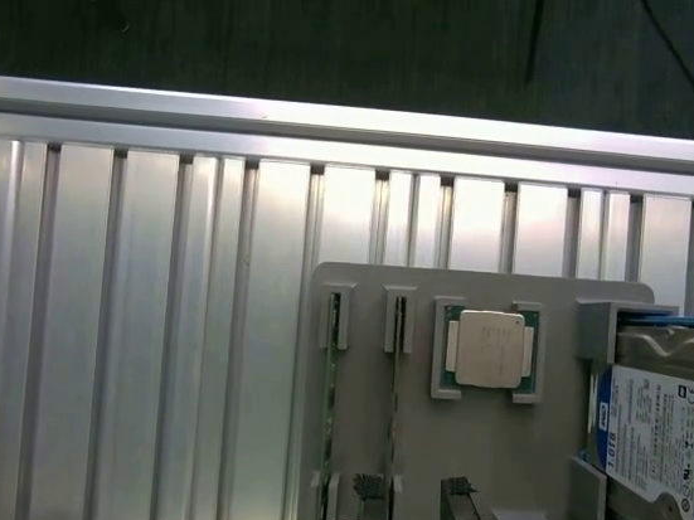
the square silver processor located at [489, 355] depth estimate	28.2 cm
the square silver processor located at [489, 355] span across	3.9 cm
